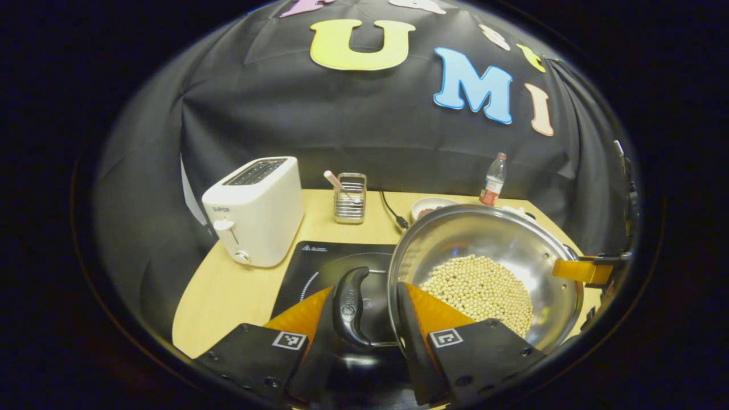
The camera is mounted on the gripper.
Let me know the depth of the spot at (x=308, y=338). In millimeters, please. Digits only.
67

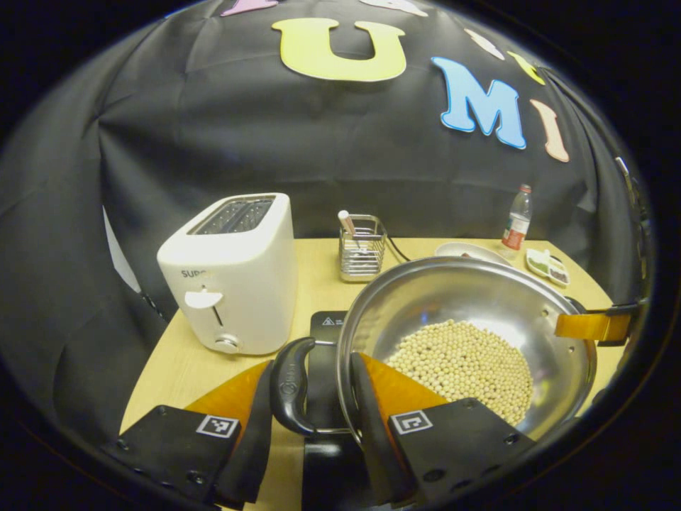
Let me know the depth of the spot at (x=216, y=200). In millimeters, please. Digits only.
474

